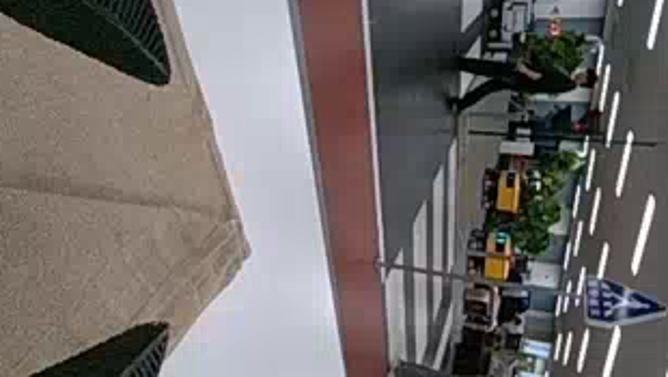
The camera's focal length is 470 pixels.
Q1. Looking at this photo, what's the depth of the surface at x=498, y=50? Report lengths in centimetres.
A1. Approx. 872.5 centimetres.

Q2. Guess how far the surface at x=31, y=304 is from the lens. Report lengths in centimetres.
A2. Approx. 30.2 centimetres.

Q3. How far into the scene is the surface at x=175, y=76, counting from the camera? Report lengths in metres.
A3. Approx. 0.410 metres.

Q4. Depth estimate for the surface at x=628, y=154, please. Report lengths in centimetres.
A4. Approx. 794.1 centimetres.

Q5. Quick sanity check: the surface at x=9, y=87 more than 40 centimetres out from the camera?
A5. No.

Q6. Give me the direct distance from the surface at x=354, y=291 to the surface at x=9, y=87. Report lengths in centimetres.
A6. Approx. 325.3 centimetres.

